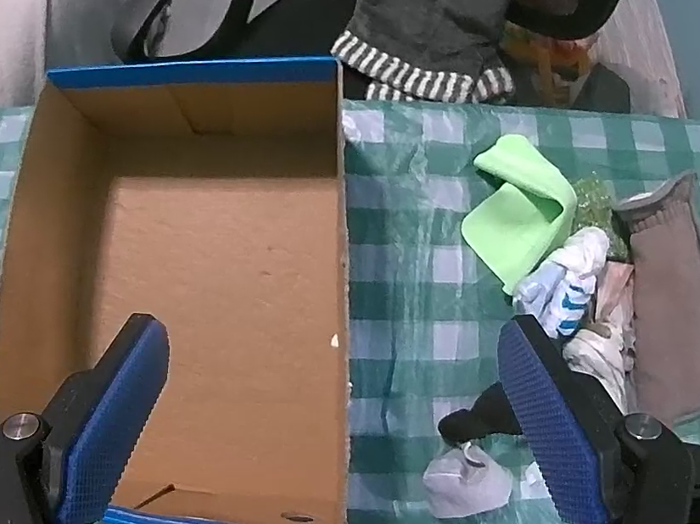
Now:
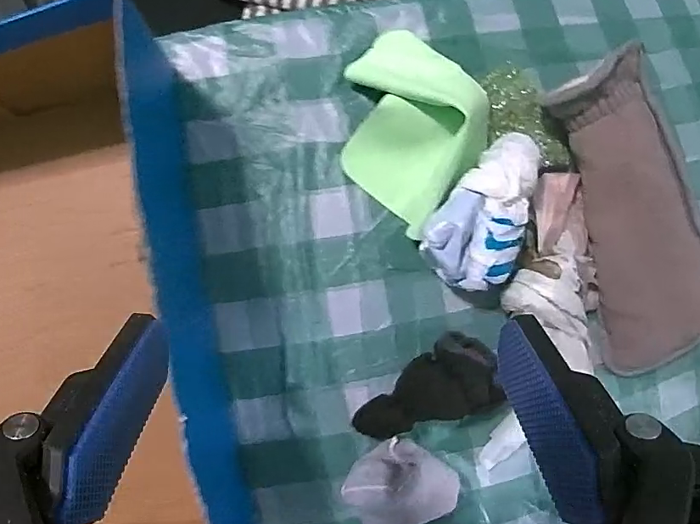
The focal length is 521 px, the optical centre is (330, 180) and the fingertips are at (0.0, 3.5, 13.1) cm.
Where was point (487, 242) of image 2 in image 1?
[563, 302]
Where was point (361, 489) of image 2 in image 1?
[440, 475]
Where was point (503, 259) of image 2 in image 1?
[572, 317]
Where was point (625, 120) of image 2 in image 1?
[674, 230]
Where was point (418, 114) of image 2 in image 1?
[526, 202]
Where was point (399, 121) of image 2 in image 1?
[509, 205]
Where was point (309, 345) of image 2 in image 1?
[413, 363]
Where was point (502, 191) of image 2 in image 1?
[579, 267]
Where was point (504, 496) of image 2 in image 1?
[537, 510]
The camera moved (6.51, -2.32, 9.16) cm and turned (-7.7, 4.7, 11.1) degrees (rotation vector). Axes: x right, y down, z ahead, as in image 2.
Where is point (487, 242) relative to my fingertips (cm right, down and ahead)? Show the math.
Same point in image 1: (563, 302)
Lens distortion: too large to triangulate
Depth ~ 26.9 cm
Right of the camera ~ 8.4 cm
Down from the camera ~ 3.3 cm
From the fingertips = (right, down, depth) - fingertips = (8.4, 3.3, 26.9) - (0.0, 3.5, 13.1) = (8.4, -0.2, 13.8) cm
Is that point where the fingertips would close? no
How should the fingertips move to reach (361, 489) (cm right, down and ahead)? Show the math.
Same point in image 1: (440, 475)
Lens distortion: large, but it has little effect on this depth
With the camera's turn undone = (440, 475) rotated by (7.7, -4.7, -11.1) degrees = (435, 365)
Parallax in y = 365 - 489 = -124 px
Pixels from centre = 365 - 180 = 185 px
Depth = (focal length * move down - pixels from centre * move ahead) / parallax = (521 * (-2.32) - 185 * 9.16) / (-124) = (-1208.72 - 1694.6) / (-124) = -2903.32 / (-124) = 23.4 cm
Right of the camera ~ 1.6 cm
Down from the camera ~ 15.9 cm
From the fingertips = (right, down, depth) - fingertips = (1.6, 15.9, 23.4) - (0.0, 3.5, 13.1) = (1.6, 12.4, 10.3) cm
Is that point where the fingertips would close? no
